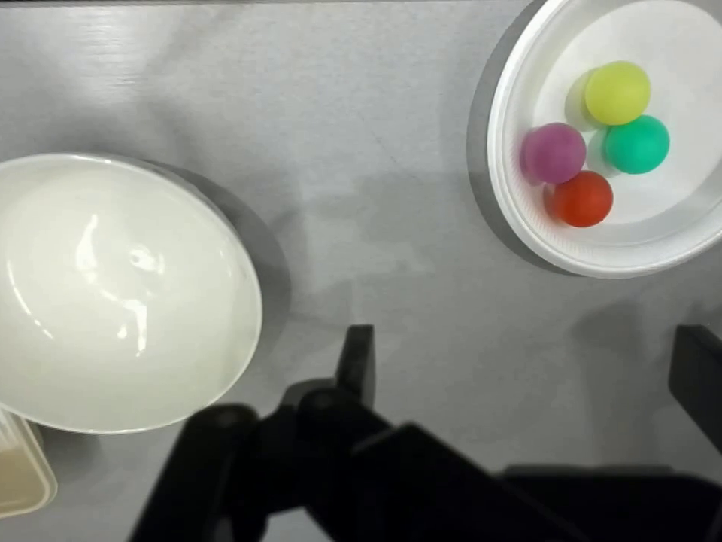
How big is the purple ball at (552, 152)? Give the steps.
Actual size ≈ 4.2 cm
Edges: (523, 145), (584, 160)
Apparent size = √((584 - 523)² + (160 - 145)²) = 63 px
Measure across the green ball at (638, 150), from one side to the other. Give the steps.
Actual size ≈ 3.4 cm
Edges: (629, 123), (646, 171)
Apparent size = √((646 - 629)² + (171 - 123)²) = 51 px
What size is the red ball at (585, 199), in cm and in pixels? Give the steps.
Actual size ≈ 4.0 cm
Edges: (556, 217), (609, 185)
Apparent size = √((609 - 556)² + (217 - 185)²) = 62 px
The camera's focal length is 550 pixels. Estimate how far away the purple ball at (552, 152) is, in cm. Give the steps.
Distance from the camera = focal length · actual size / apparent size = 550 · 4.2 / 63 = 36.7 cm
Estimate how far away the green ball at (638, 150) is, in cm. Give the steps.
Distance from the camera = focal length · actual size / apparent size = 550 · 3.4 / 51 = 36.7 cm
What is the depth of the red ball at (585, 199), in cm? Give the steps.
Distance from the camera = focal length · actual size / apparent size = 550 · 4.0 / 62 = 35.5 cm
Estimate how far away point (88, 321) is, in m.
0.371
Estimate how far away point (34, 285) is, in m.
0.355
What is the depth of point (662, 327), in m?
0.478
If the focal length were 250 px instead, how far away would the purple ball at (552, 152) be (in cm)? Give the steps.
Distance from the camera = focal length · actual size / apparent size = 250 · 4.2 / 63 = 16.7 cm
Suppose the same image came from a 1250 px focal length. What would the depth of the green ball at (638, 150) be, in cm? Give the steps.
Distance from the camera = focal length · actual size / apparent size = 1250 · 3.4 / 51 = 83.3 cm
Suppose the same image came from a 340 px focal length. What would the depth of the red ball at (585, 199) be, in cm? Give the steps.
Distance from the camera = focal length · actual size / apparent size = 340 · 4.0 / 62 = 21.9 cm
